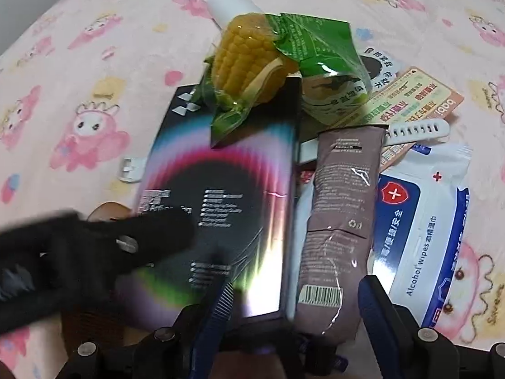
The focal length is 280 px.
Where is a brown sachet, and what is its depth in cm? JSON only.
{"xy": [338, 215], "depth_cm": 13.9}
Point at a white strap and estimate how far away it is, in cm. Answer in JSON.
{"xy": [415, 131], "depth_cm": 18.0}
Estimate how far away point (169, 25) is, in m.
0.239
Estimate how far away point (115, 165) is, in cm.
17.4
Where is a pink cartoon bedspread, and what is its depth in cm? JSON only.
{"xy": [502, 56], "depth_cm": 23.0}
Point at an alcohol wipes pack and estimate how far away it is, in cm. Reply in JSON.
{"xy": [424, 224], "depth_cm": 14.8}
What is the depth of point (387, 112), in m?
0.193
